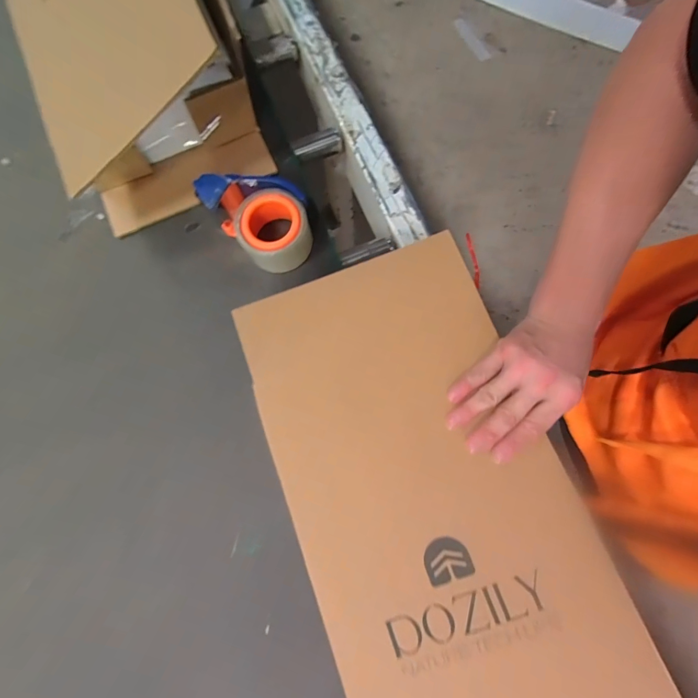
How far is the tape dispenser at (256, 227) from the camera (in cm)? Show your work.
Edges: (204, 174), (298, 267)
Real span ≈ 17.2 cm
Span in pixels = sqrt((298 - 204)^2 + (267 - 174)^2) = 132 px
Focal length ≈ 360 px
Depth = focal length * real span / span in pixels = 360 * 17.2 / 132 = 46.9 cm
